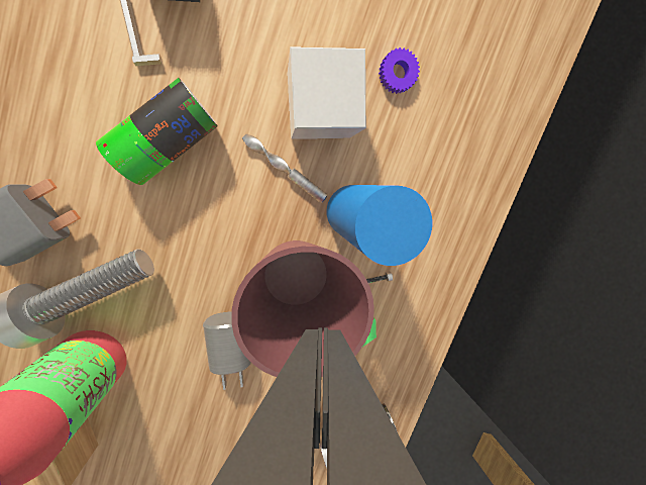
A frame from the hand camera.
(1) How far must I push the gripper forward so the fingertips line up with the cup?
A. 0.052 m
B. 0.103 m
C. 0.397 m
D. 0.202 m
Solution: B
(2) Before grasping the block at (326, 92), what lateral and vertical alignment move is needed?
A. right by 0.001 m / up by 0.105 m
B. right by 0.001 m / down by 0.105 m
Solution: A
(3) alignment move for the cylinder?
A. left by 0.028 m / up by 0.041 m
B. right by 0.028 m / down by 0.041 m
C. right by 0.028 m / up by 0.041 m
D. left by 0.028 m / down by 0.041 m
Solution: C
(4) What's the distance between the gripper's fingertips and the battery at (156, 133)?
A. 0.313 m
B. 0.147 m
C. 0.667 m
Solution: B
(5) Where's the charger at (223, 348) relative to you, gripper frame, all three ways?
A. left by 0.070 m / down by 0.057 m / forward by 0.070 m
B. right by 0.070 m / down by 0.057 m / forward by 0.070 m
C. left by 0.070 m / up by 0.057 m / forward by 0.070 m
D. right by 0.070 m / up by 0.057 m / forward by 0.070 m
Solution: A
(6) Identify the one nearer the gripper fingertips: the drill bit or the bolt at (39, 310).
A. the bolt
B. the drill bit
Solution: B
